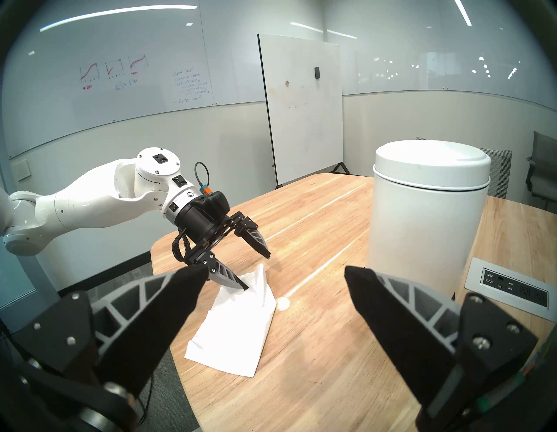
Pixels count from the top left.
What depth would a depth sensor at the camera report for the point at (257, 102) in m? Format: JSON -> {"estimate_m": 2.2}
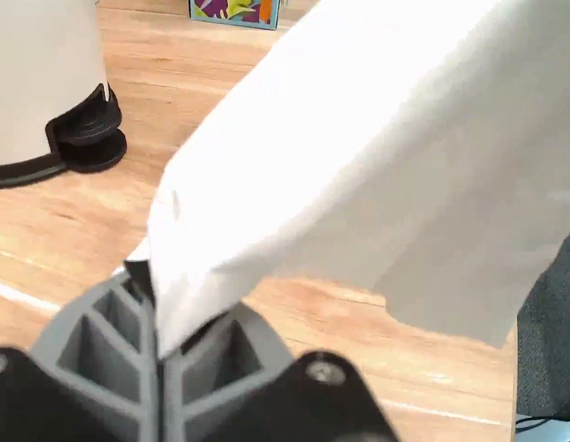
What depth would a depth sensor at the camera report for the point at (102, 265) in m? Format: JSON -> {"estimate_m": 0.3}
